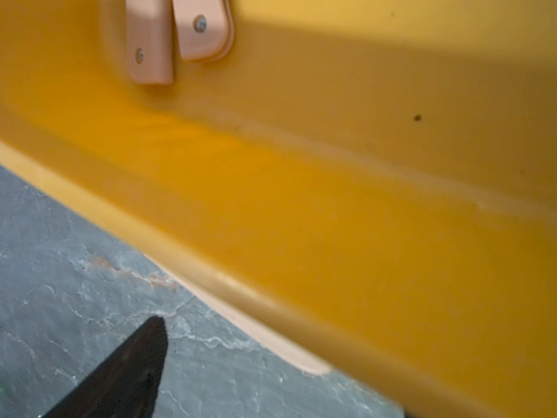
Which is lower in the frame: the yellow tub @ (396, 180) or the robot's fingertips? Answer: The robot's fingertips.
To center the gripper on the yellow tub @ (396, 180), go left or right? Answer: Right.
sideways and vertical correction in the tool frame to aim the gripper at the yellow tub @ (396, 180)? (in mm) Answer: Right: 38 mm, then up: 49 mm.
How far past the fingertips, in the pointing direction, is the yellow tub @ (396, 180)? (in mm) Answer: 14 mm.
